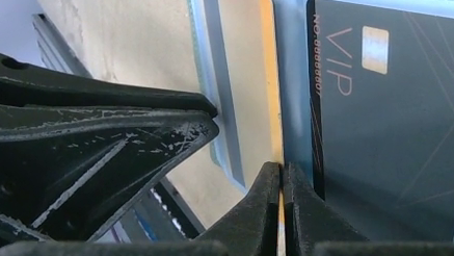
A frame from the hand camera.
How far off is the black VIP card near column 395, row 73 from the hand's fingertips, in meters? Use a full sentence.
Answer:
From the fingertips, the distance to the black VIP card near column 395, row 73 comes to 0.065 m.
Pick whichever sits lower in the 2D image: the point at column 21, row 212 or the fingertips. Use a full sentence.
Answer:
The point at column 21, row 212 is lower in the 2D image.
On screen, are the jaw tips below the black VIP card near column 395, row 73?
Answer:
Yes.
